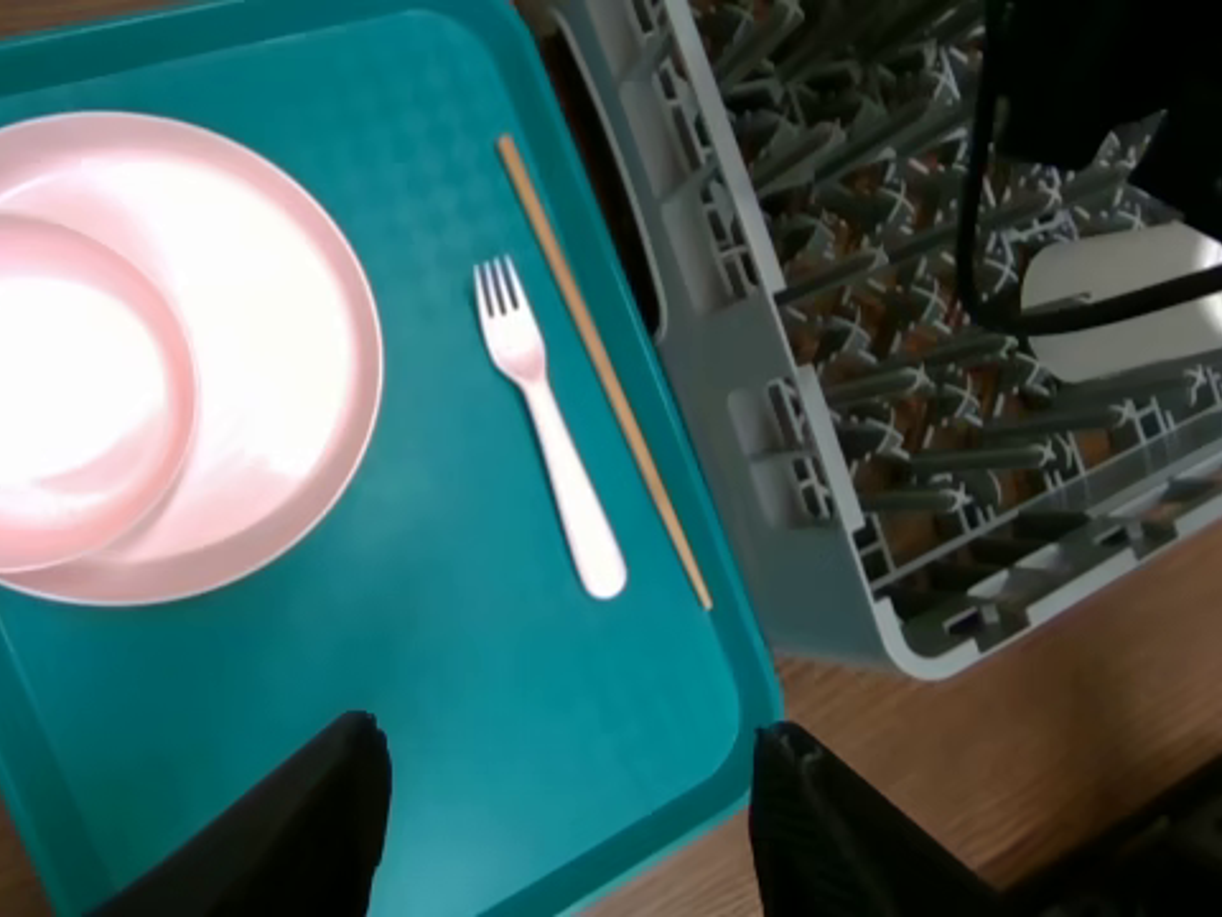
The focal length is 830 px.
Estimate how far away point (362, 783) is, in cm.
8.5
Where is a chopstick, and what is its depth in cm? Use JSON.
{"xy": [505, 143], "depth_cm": 37.8}
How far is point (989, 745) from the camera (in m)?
0.456
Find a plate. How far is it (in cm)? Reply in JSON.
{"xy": [138, 179], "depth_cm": 32.4}
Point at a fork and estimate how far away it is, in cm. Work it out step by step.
Location: (510, 329)
Edge pixels: (484, 266), (615, 594)
Size in the image = sqrt((615 - 484)**2 + (594 - 266)**2) = 353 px
Physical size ~ 16.0 cm
Depth = focal length * physical size / size in the image = 830 * 16.0 / 353 = 37.6 cm
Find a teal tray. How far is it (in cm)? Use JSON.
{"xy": [574, 709], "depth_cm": 37.7}
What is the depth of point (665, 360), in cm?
38.4
